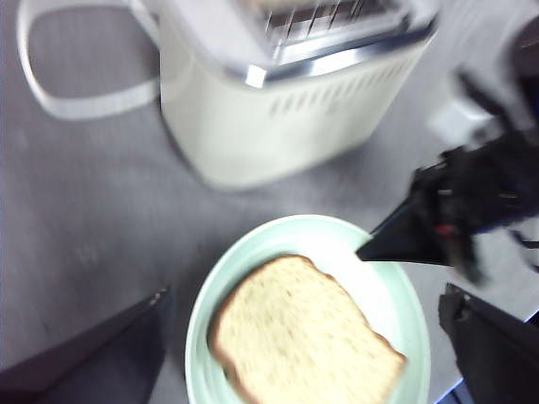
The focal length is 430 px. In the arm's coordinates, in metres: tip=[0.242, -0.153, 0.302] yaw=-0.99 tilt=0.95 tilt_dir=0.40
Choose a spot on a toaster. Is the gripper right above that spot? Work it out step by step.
Toaster: at (278, 83)
Spot straight below the gripper: (242, 399)
Offset right in the image ≈ 0.001 m
Offset up in the image ≈ 0.221 m
Image right, in the arm's axes = (cos(yaw), sin(yaw)) = (cos(-0.99), sin(-0.99)) = (0.549, -0.836)
Image up, in the arm's axes = (-sin(yaw), cos(yaw)) = (0.836, 0.549)
Move = offset right · image right + offset up · image up = 0.001 · (0.549, -0.836) + 0.221 · (0.836, 0.549) = (0.185, 0.120) m
Target = tip + move = (0.242, -0.153) + (0.185, 0.120) = (0.427, -0.033) m
Distance to move = √(0.185² + 0.120²) = 0.221 m
Lined up (within 0.02 m)? 0.221 ≥ 0.02, so no
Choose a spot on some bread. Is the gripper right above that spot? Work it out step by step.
Bread: at (298, 351)
Spot straight below the gripper: (242, 399)
Offset right in the image ≈ 0.036 m
Offset up in the image ≈ 0.031 m
Image right, in the arm's axes = (cos(yaw), sin(yaw)) = (cos(-0.99), sin(-0.99)) = (0.549, -0.836)
Image up, in the arm's axes = (-sin(yaw), cos(yaw)) = (0.836, 0.549)
Move = offset right · image right + offset up · image up = 0.036 · (0.549, -0.836) + 0.031 · (0.836, 0.549) = (0.046, -0.013) m
Target = tip + move = (0.242, -0.153) + (0.046, -0.013) = (0.288, -0.166) m
Distance to move = √(0.046² + (-0.013)²) = 0.048 m
Lined up (within 0.02 m)? 0.048 ≥ 0.02, so no
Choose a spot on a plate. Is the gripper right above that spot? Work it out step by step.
Plate: at (379, 287)
Spot straight below the gripper: (242, 399)
Offset right in the image ≈ 0.119 m
Offset up in the image ≈ 0.105 m
Image right, in the arm's axes = (cos(yaw), sin(yaw)) = (cos(-0.99), sin(-0.99)) = (0.549, -0.836)
Image up, in the arm's axes = (-sin(yaw), cos(yaw)) = (0.836, 0.549)
Move = offset right · image right + offset up · image up = 0.119 · (0.549, -0.836) + 0.105 · (0.836, 0.549) = (0.153, -0.042) m
Target = tip + move = (0.242, -0.153) + (0.153, -0.042) = (0.395, -0.195) m
Distance to move = √(0.153² + (-0.042)²) = 0.159 m
Lined up (within 0.02 m)? 0.159 ≥ 0.02, so no
